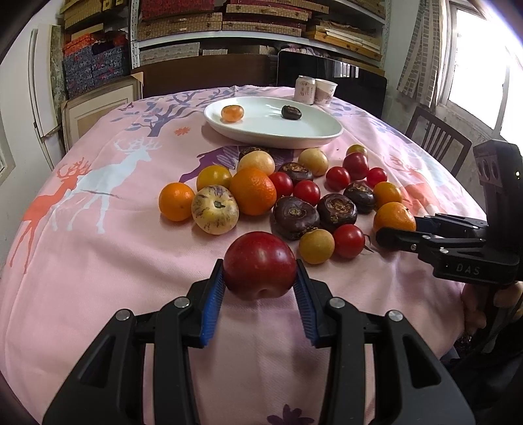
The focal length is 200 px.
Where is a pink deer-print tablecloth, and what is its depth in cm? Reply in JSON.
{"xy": [98, 262], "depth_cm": 13.3}
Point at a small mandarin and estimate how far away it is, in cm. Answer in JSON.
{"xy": [232, 113], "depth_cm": 33.3}
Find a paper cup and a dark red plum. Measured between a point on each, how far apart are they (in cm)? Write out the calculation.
Paper cup: pixel (325, 92), depth ≈ 52.0 cm
Dark red plum: pixel (260, 255), depth ≈ 10.0 cm
Gap across the image ≈ 45.8 cm
Depth gap = 52.0 - 10.0 = 42.0 cm
Straight-line distance = √(gap across the image² + depth gap²) = √(45.8² + 42.0²) = 62.1 cm
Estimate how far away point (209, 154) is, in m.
0.276
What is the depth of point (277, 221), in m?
0.173
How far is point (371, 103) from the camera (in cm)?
127.6
